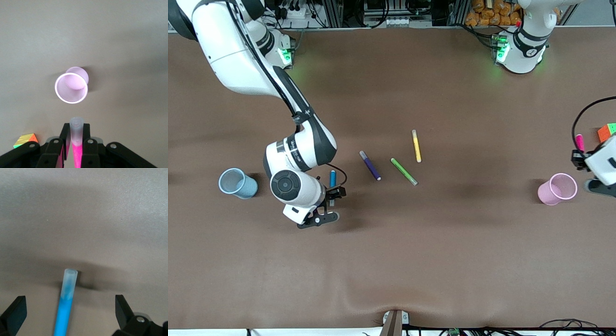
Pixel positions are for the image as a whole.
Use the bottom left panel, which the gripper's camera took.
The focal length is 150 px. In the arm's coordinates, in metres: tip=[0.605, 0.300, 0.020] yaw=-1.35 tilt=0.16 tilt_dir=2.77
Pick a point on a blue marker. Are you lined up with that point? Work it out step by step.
Blue marker: pixel (65, 303)
Where the gripper would land: (72, 290)
Gap right in the image ≈ -0.010 m
Gap up in the image ≈ -0.016 m
Image right, in the arm's axes = (cos(yaw), sin(yaw)) = (cos(-1.35), sin(-1.35)) = (0.219, -0.976)
Image up, in the arm's axes = (-sin(yaw), cos(yaw)) = (0.976, 0.219)
Move = gap right × image right + gap up × image up = -0.010 × (0.219, -0.976) + (-0.016) × (0.976, 0.219) = (-0.018, 0.006) m
Goal = tip + move = (0.605, 0.300) + (-0.018, 0.006) = (0.587, 0.306) m
Distance to move = √((-0.018)² + 0.006²) = 0.019 m
Lined up (within 0.02 m)? 0.019 < 0.02, so yes
